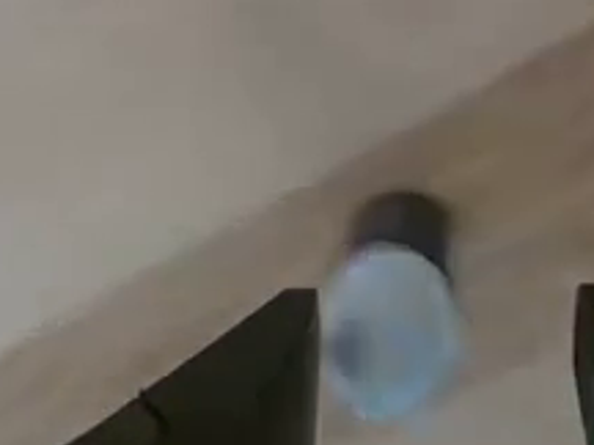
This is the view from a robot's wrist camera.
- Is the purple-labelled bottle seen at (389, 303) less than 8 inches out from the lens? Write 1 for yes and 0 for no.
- 1
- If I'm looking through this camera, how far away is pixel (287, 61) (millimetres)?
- 148 millimetres
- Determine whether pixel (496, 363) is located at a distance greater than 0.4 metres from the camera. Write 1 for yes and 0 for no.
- 0
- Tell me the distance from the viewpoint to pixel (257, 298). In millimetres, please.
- 167 millimetres
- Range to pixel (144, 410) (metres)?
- 0.075 metres
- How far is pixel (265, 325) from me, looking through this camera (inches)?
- 3.7 inches
